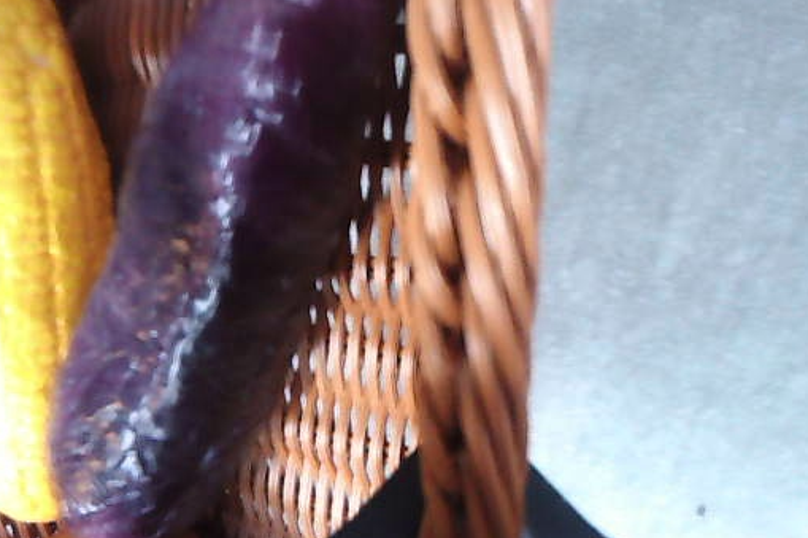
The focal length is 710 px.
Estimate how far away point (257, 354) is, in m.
0.158
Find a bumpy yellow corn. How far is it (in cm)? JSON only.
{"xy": [34, 207], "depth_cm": 16.9}
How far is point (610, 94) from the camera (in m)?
0.296
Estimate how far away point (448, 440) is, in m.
0.092
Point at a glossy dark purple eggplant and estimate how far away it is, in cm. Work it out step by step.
Position in the image: (242, 183)
Edges: (122, 206), (320, 272)
Apparent size = √((320 − 122)² + (272 − 206)²) = 209 px
True size ≈ 4.2 cm
Distance from the camera = focal length × true size / apparent size = 710 × 4.2 / 209 = 14.3 cm
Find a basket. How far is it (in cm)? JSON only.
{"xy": [432, 284], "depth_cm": 8.8}
